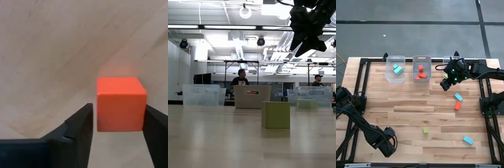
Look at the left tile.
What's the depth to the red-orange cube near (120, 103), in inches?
3.4 in
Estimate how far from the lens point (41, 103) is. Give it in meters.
0.129 m
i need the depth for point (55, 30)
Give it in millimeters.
105 mm
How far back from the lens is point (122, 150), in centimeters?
14.4 cm
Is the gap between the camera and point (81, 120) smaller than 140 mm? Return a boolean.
true
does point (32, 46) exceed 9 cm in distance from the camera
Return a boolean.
true
